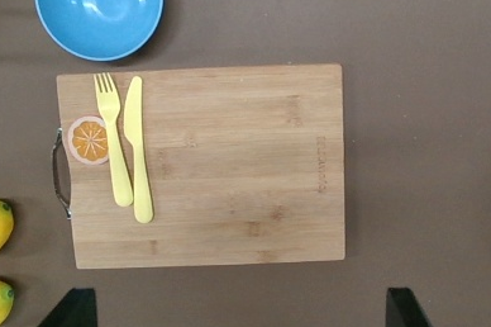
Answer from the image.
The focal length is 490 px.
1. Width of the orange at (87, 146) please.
4.7 cm or so.
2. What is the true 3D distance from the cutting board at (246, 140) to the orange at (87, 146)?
I get 18.4 cm.
